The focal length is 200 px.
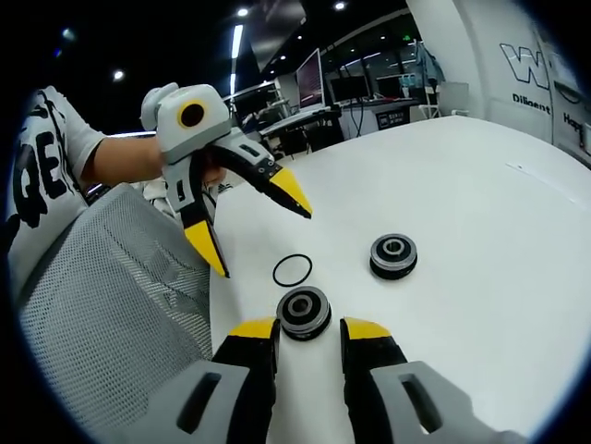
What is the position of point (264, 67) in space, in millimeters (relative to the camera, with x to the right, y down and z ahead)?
(-191, -767, 701)

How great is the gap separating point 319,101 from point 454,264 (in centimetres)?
67.0

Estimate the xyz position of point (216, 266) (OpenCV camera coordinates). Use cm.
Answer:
(-6.3, 2.9, 12.9)

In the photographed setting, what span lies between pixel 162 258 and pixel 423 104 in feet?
8.19

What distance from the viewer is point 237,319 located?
166 millimetres

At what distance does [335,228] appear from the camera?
0.767 ft

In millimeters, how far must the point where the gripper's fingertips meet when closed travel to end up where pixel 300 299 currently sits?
21

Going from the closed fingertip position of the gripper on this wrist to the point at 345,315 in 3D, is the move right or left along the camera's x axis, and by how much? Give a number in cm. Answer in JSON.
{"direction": "right", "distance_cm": 2.9}

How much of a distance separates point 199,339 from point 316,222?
0.666 ft

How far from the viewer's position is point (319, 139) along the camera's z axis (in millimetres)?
2521

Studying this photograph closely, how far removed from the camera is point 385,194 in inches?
10.29

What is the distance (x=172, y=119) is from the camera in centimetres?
12.1

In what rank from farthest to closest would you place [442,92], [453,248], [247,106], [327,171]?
[247,106] > [442,92] > [327,171] > [453,248]

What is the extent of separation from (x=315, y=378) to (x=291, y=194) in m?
0.14

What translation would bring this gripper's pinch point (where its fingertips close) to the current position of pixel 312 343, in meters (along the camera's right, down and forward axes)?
(0.002, 0.026, 0.004)

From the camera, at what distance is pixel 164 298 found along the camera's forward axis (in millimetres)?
165

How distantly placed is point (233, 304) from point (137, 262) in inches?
4.84

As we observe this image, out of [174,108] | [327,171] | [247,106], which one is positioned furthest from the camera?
[247,106]

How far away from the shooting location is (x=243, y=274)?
218mm

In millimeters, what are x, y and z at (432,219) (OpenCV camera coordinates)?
(148, -9, 191)

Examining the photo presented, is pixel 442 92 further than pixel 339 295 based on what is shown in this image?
Yes

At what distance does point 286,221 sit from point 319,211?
0.160 feet

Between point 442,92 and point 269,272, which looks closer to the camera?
point 269,272

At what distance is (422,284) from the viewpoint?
0.14m

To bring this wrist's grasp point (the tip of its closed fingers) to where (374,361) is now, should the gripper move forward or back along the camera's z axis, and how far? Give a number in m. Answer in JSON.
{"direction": "back", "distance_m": 0.067}

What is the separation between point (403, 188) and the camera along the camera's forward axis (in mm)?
261

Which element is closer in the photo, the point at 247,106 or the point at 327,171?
the point at 327,171
